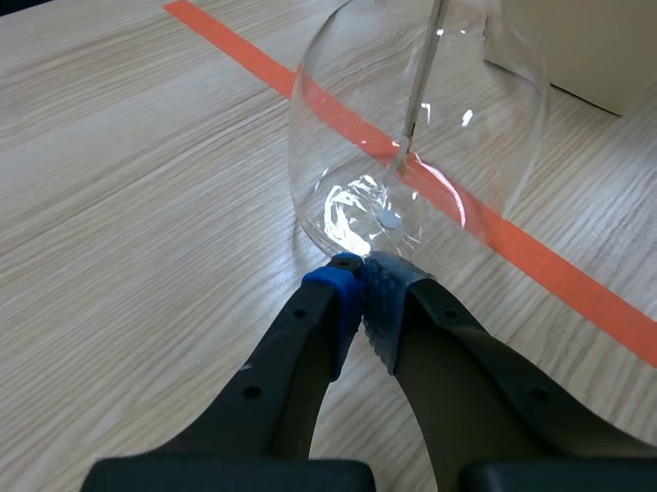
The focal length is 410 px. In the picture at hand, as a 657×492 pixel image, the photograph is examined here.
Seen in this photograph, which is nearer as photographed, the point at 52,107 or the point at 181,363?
the point at 181,363

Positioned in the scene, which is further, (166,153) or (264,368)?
(166,153)

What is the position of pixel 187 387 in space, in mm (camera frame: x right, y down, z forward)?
(-53, 49, 148)

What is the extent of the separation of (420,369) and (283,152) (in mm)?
142

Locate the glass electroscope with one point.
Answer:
(411, 153)

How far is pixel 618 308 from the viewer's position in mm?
169

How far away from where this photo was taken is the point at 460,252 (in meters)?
0.182

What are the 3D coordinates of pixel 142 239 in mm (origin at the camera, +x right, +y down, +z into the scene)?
(-87, -7, 183)

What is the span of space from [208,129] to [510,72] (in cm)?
19.5

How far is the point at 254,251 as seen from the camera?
0.593 ft

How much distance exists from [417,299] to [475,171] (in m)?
0.124

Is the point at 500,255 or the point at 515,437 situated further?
the point at 500,255

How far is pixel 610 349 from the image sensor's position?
159mm

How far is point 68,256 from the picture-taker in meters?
0.178

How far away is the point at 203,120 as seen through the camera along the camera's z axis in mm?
229

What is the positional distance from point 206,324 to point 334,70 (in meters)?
0.181

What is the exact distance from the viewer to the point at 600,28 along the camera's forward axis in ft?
0.718

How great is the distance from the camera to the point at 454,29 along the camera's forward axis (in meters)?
0.289
